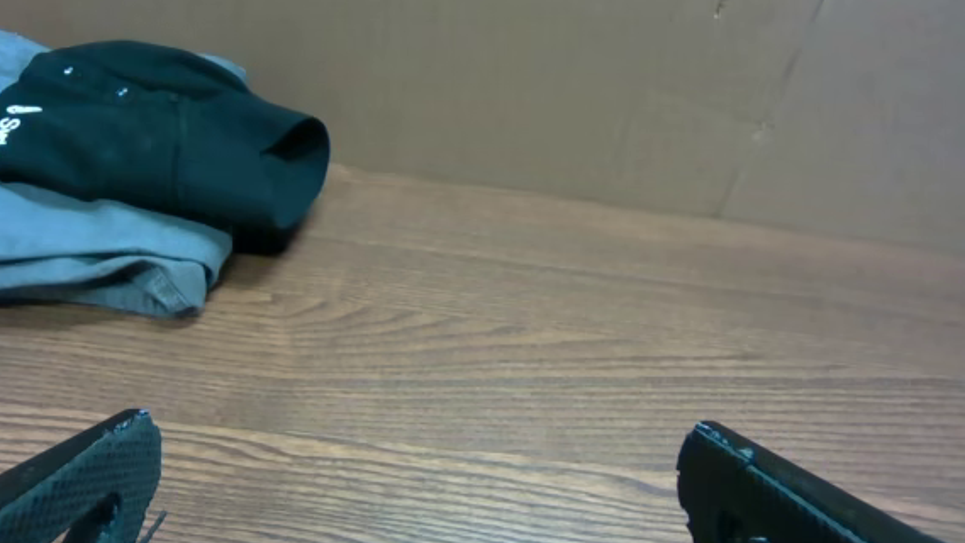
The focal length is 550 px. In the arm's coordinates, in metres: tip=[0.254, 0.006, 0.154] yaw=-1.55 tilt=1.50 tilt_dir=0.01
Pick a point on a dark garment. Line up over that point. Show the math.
Dark garment: at (126, 124)
Spot straight below the gripper: below the image
Gap right in the image ≈ -0.200 m
Gap up in the image ≈ 0.311 m
Image right, in the arm's axes = (cos(yaw), sin(yaw)) = (cos(-1.55), sin(-1.55)) = (0.021, -1.000)
Image up, in the arm's axes = (-sin(yaw), cos(yaw)) = (1.000, 0.021)
Move = gap right × image right + gap up × image up = -0.200 × (0.021, -1.000) + 0.311 × (1.000, 0.021) = (0.307, 0.207) m
Goal = tip + move = (0.254, 0.006) + (0.307, 0.207) = (0.561, 0.213) m
Length of the move = √(0.307² + 0.207²) = 0.370 m
Lined up before moving (within 0.02 m)? 0.370 ≥ 0.02, so no
